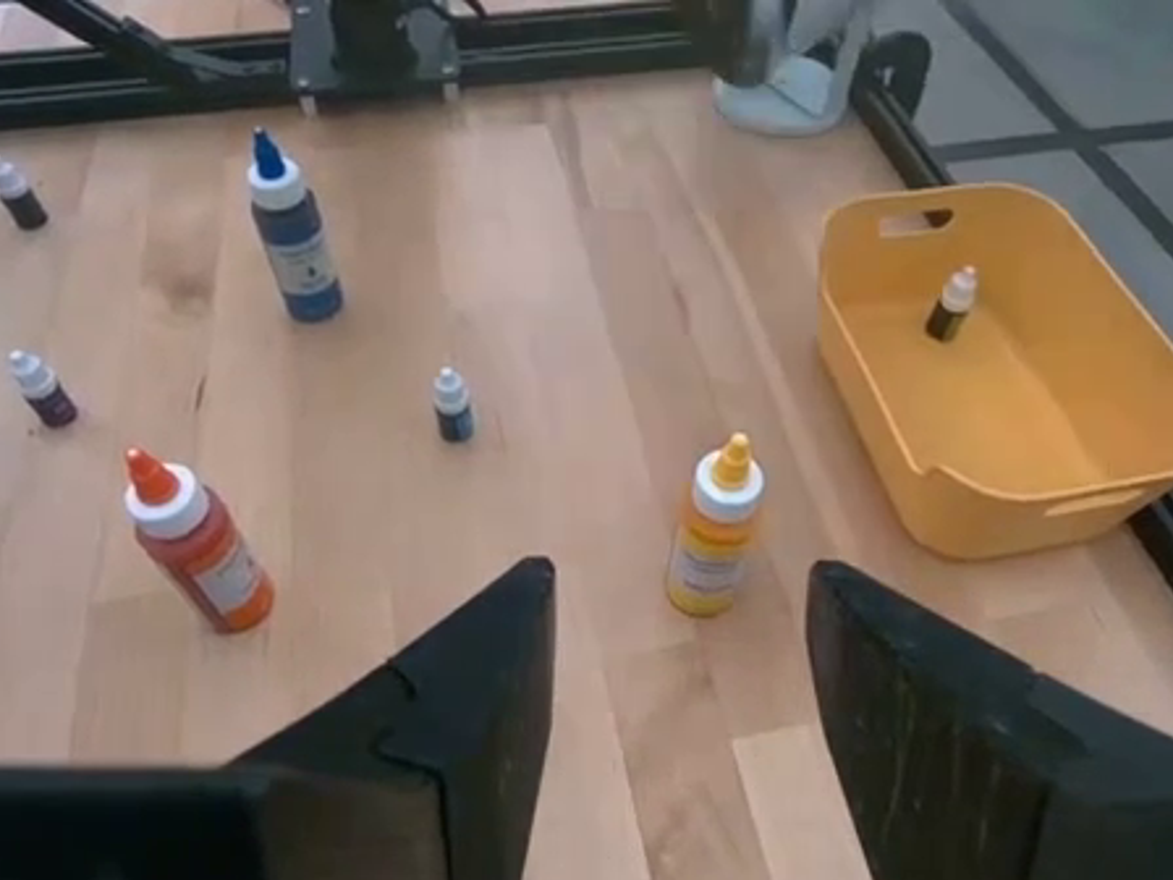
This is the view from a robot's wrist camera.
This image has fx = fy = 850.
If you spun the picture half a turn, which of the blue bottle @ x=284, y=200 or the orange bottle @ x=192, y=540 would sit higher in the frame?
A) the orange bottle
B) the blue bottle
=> A
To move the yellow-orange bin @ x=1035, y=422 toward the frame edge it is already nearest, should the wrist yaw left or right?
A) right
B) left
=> B
